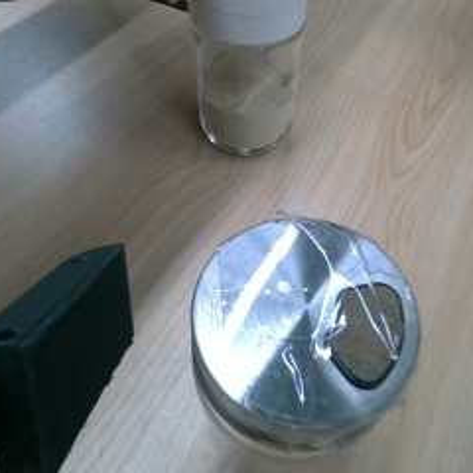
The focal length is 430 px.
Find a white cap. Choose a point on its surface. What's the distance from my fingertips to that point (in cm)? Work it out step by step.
Where the fingertips would meet: at (306, 261), depth ≈ 11.2 cm
White cap: at (241, 22), depth ≈ 28.8 cm
Forward = object depth - fingertip depth = 28.8 - 11.2 = 17.6 cm
Right of the fingertips ≈ -2.7 cm
Down from the fingertips ≈ -15.1 cm
Total distance = √(forward² + right² + down²) = √(17.6² + (-2.7)² + (-15.1)²) = 23.3 cm
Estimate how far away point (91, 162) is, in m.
0.386
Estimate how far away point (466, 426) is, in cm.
27.1
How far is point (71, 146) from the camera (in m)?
0.396
